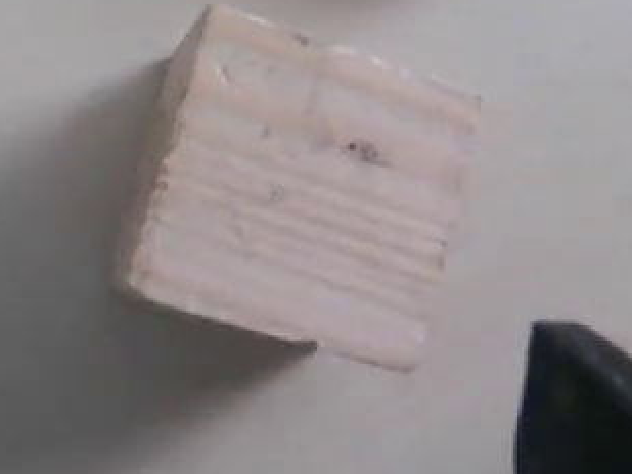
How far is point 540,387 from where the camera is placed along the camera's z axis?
0.119 metres

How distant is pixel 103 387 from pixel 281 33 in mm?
83

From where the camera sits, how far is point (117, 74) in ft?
0.673

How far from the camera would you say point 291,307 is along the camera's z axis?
0.164 metres

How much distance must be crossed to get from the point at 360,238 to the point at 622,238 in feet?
0.300

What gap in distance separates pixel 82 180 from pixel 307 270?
2.46 inches

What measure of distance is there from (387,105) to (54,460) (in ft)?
0.319

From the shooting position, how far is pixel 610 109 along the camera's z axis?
23.5 cm

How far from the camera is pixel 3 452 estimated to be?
0.198m

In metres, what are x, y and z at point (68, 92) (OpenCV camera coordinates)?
(-0.051, -0.029, 0.202)

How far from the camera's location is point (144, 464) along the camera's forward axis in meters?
0.206

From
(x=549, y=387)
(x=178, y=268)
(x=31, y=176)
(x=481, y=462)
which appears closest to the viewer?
(x=549, y=387)

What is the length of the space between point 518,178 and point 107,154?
9.1 centimetres

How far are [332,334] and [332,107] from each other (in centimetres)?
3.7

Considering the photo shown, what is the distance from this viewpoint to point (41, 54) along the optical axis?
201 mm

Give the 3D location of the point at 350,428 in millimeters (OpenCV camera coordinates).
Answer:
(7, 39, 218)

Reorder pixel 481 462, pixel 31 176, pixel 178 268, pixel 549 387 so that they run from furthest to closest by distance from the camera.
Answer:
1. pixel 481 462
2. pixel 31 176
3. pixel 178 268
4. pixel 549 387

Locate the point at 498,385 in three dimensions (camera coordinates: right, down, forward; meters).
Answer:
(0.038, 0.031, 0.227)

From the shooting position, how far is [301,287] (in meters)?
0.164

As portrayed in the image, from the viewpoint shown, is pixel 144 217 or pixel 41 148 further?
pixel 41 148

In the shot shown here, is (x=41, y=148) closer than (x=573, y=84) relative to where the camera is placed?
Yes

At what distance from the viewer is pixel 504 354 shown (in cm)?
22.7

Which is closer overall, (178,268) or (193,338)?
(178,268)
